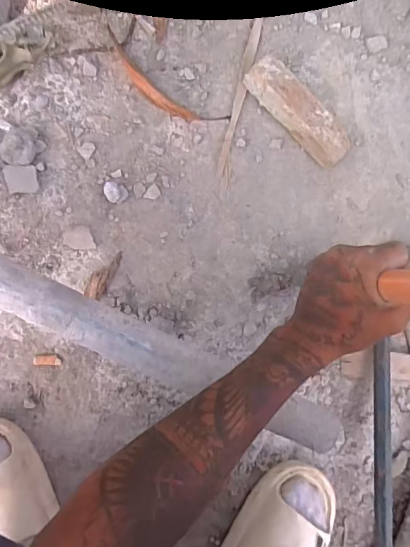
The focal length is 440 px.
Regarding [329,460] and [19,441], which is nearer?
[19,441]

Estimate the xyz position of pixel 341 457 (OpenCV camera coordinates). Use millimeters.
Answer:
(190, 256, 611)

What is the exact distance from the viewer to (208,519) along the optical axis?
0.573m

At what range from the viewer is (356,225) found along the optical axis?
0.611 m

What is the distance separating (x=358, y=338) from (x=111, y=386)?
0.328 metres

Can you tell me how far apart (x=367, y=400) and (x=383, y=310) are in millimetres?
311

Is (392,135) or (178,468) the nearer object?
(178,468)

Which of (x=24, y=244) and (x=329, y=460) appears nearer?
(x=24, y=244)

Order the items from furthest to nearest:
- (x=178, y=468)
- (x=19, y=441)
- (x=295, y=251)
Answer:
(x=295, y=251), (x=19, y=441), (x=178, y=468)

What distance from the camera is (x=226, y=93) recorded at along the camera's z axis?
1.919 feet

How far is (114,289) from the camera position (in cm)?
55.7

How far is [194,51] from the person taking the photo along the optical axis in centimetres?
58.1

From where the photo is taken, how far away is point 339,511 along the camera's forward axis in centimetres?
61.1

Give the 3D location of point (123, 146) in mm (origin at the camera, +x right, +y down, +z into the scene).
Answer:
(-104, -163, 563)

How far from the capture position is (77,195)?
55.5cm

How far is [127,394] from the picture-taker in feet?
1.848

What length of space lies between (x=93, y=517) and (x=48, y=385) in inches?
11.73

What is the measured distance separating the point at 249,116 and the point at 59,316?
36.1 cm

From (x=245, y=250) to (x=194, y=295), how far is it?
91mm

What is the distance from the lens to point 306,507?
55.6 centimetres

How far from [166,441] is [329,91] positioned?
51.3cm

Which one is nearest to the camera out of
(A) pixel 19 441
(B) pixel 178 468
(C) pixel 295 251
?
(B) pixel 178 468

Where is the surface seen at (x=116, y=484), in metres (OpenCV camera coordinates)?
(-0.060, 0.143, 0.297)
